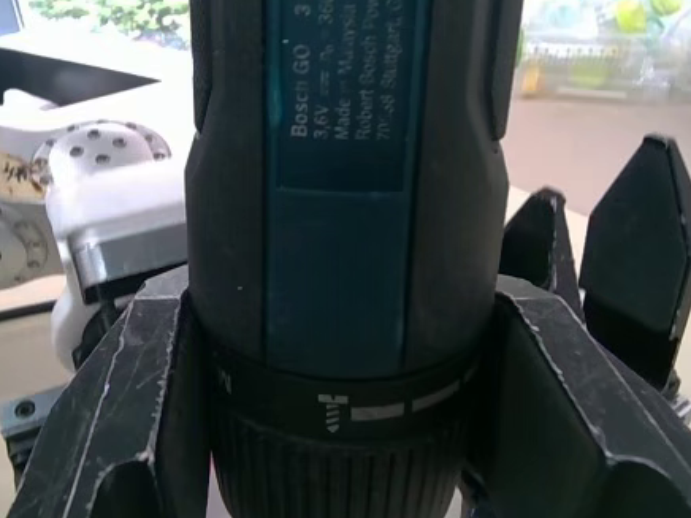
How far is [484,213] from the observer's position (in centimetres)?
6.7

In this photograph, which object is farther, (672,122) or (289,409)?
(672,122)

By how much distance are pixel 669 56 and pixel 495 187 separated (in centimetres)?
55.6

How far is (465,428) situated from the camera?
0.276 ft

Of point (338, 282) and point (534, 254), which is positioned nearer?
point (338, 282)

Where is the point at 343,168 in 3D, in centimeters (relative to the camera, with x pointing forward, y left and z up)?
(6.1, 0.0, 0.9)

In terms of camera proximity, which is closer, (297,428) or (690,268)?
(297,428)

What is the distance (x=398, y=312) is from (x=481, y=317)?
0.013 meters

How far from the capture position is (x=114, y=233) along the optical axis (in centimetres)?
15.0

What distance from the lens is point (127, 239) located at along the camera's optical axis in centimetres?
15.1

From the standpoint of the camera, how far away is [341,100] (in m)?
0.059

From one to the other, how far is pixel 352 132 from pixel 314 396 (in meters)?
0.030

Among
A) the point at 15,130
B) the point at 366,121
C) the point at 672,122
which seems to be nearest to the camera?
the point at 366,121

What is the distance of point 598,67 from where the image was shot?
0.549 metres

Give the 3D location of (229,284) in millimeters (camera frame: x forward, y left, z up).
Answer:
(68, 13, -3)

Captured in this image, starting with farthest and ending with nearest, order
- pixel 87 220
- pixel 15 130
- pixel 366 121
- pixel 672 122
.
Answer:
pixel 672 122, pixel 15 130, pixel 87 220, pixel 366 121

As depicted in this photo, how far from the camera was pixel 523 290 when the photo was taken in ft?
0.272

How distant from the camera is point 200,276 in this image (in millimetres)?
71

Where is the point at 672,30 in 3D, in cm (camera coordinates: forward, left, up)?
(53.7, -27.6, 19.4)

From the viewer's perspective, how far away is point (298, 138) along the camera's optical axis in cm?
6.1

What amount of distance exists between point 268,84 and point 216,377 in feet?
0.121

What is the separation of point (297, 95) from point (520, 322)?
37 millimetres
